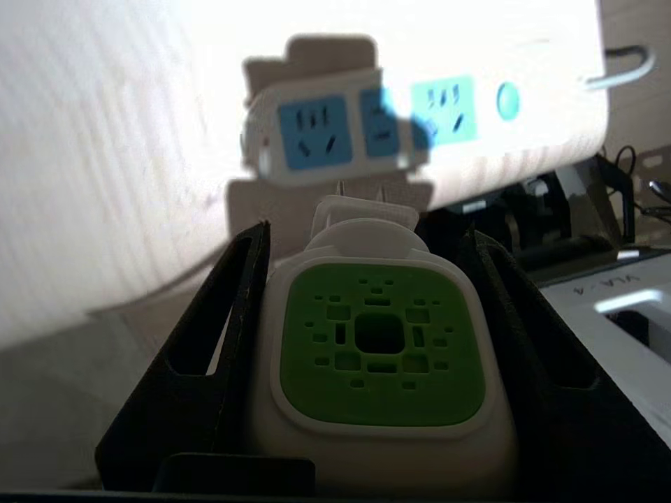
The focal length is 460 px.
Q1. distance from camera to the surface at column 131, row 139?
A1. 26 centimeters from the camera.

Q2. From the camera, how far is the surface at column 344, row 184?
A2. I'd say 27 centimeters.

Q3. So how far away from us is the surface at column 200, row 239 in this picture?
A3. I'd estimate 28 centimeters.

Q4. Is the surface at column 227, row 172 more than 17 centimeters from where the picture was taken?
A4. Yes

